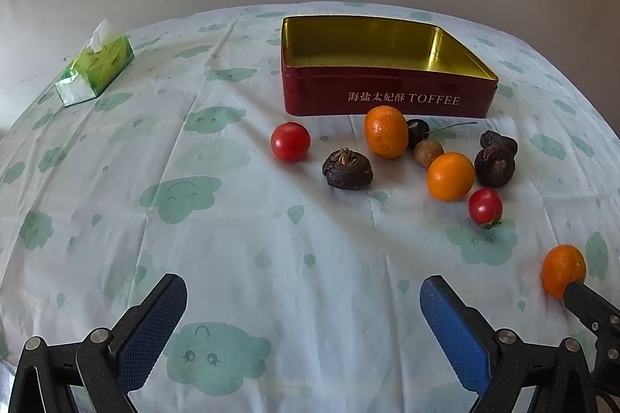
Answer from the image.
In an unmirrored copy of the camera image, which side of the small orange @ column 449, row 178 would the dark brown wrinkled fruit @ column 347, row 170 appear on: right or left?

Left

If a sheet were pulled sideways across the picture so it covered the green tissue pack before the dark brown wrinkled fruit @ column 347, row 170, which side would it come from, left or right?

Left

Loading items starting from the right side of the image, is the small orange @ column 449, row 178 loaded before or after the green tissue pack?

Before

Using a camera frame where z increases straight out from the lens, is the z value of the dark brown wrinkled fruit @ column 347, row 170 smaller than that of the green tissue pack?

Yes

